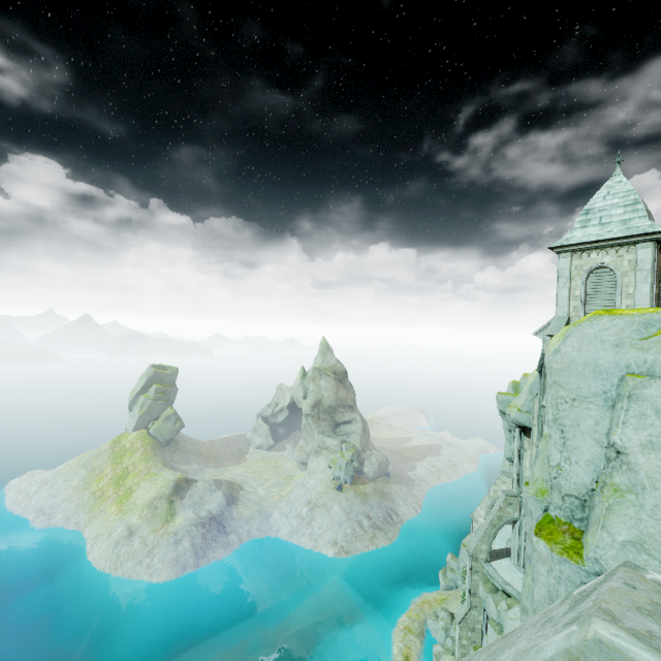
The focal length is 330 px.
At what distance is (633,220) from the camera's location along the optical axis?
2058 cm

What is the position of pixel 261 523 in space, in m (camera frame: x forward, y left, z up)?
(58.66, 12.19, -34.19)

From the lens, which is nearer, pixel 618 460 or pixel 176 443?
pixel 618 460

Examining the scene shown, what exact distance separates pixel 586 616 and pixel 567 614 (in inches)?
13.6

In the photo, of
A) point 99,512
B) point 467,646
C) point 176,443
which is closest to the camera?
point 467,646

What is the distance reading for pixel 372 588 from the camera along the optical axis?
49.5m

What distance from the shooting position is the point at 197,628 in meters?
42.8

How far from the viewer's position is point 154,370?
76250mm

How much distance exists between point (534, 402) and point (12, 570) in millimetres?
76330

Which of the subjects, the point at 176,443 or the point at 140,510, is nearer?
the point at 140,510

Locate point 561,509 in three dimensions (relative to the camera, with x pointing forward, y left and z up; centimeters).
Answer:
(636, -444, -345)

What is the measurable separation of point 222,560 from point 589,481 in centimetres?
5955

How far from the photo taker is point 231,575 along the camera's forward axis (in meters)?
48.9

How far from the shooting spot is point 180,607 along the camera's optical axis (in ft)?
144

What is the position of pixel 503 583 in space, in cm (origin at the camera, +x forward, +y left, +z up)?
(2816, -1474, -2151)

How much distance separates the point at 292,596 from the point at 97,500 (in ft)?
131

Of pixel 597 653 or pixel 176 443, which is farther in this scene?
pixel 176 443

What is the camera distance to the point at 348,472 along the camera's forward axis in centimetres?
6384

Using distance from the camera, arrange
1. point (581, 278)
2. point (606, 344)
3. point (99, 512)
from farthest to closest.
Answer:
point (99, 512), point (581, 278), point (606, 344)

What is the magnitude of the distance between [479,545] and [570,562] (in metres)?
31.4

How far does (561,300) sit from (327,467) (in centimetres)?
5558

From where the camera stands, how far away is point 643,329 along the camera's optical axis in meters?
5.54

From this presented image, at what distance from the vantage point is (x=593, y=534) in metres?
5.48
